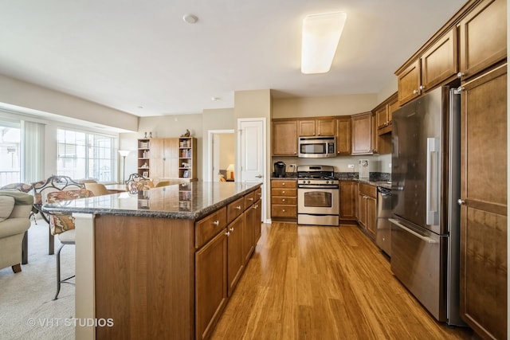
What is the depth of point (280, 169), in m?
4.770
